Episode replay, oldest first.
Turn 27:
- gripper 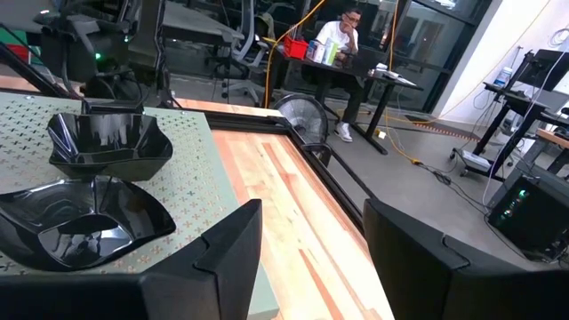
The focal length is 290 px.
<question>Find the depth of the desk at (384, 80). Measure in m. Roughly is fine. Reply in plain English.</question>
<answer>I'd say 3.1 meters.</answer>
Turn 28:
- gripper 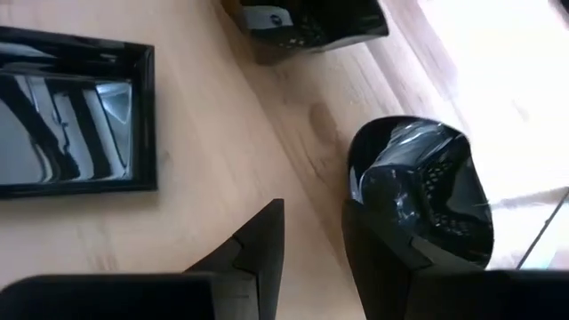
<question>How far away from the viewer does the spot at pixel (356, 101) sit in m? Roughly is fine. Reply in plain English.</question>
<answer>I'd say 0.2 meters.</answer>
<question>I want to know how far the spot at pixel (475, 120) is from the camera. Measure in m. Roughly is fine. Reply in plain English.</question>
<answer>I'd estimate 0.2 meters.</answer>
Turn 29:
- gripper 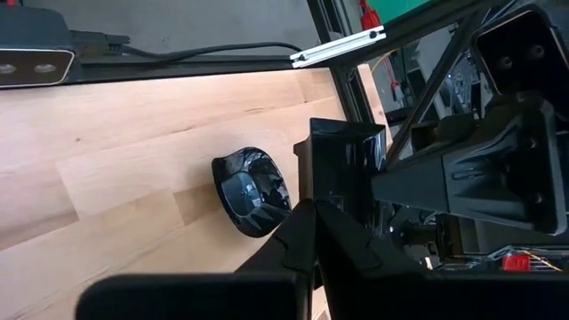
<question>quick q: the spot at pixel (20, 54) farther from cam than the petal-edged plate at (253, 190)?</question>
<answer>no</answer>
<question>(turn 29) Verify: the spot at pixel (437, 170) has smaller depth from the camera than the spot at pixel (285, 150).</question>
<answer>yes</answer>
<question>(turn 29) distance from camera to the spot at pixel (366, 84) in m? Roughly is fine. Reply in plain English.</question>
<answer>0.6 meters.</answer>
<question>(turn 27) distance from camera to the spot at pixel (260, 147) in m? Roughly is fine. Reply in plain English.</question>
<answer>About 0.7 meters.</answer>
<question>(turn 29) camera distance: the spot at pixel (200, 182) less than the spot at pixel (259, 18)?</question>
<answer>yes</answer>
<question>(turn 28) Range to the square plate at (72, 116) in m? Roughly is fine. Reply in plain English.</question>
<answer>0.1 meters from the camera.</answer>
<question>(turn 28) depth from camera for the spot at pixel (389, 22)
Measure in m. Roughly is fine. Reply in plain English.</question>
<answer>The spot at pixel (389, 22) sits about 0.2 meters away.</answer>
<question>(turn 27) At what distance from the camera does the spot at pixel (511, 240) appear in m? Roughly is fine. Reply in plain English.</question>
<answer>Somewhere near 2.4 meters.</answer>
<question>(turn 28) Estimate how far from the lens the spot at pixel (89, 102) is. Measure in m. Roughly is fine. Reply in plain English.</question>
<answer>I'd estimate 0.1 meters.</answer>
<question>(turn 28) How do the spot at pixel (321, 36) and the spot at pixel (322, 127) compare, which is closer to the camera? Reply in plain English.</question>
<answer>The spot at pixel (321, 36).</answer>
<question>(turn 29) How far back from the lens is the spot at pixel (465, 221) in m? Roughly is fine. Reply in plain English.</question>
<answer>The depth is 0.4 meters.</answer>
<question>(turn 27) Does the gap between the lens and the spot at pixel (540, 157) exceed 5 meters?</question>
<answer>no</answer>
